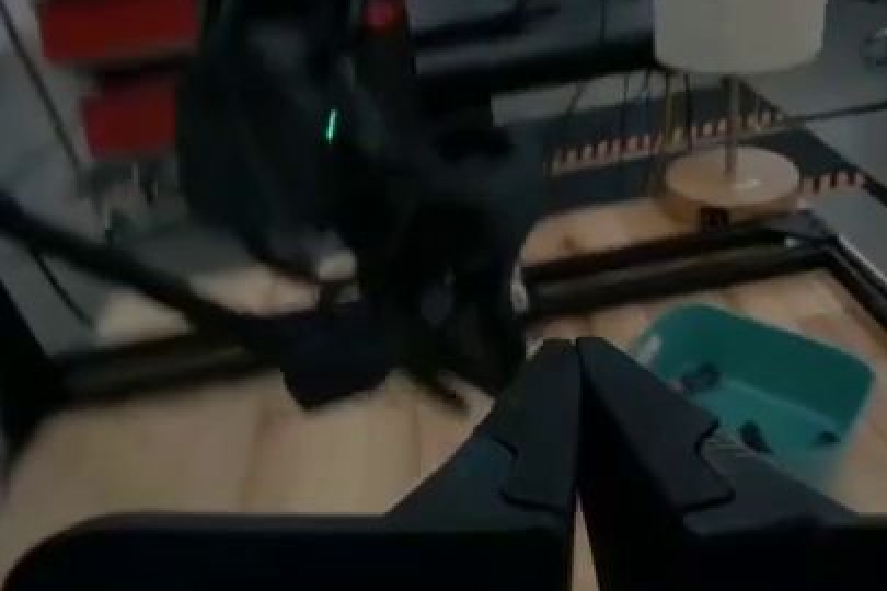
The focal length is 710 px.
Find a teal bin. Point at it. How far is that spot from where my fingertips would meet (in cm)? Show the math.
Where the fingertips would meet: pixel (565, 366), depth ≈ 10.9 cm
Teal bin: pixel (776, 381), depth ≈ 52.5 cm
Ahead = object depth - fingertip depth = 52.5 - 10.9 = 41.6 cm
Right of the fingertips ≈ 19.7 cm
Down from the fingertips ≈ 8.3 cm
Distance = sqrt(ahead^2 + right^2 + down^2) = sqrt(41.6^2 + 19.7^2 + 8.3^2) = 46.8 cm
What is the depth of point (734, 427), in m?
0.511
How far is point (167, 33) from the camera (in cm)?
231.4
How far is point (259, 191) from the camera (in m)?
0.264
